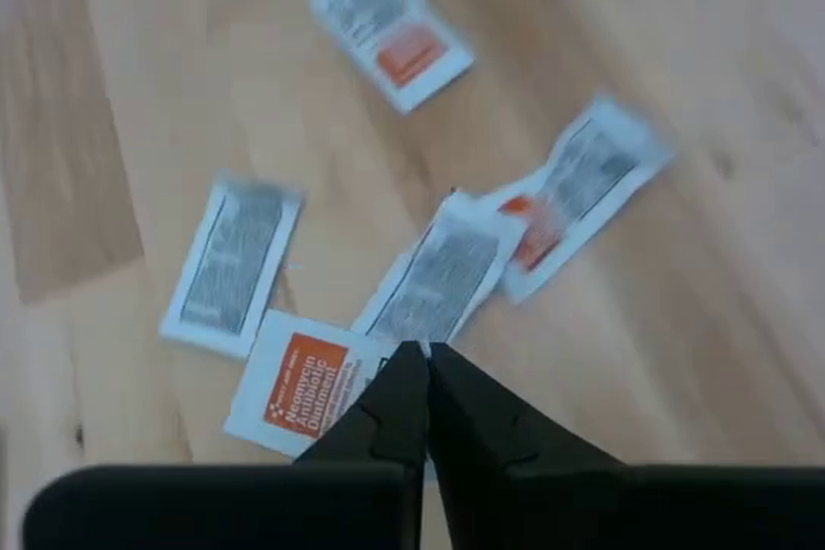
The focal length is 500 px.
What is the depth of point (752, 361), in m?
0.134
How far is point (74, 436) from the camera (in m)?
0.153
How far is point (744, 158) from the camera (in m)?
0.149
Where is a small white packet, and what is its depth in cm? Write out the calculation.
Position in the image: (313, 365)
Edges: (286, 453), (331, 328)
Apparent span = sqrt((331 - 286)^2 + (453 - 328)^2) = 133 px
True span ≈ 3.8 cm
Depth = focal length * true span / apparent span = 500 * 3.8 / 133 = 14.3 cm
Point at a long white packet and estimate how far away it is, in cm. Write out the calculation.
Position in the image: (443, 277)
Edges: (392, 339), (495, 212)
Apparent span = sqrt((495 - 392)^2 + (339 - 212)^2) = 164 px
True span ≈ 4.9 cm
Depth = focal length * true span / apparent span = 500 * 4.9 / 164 = 14.9 cm
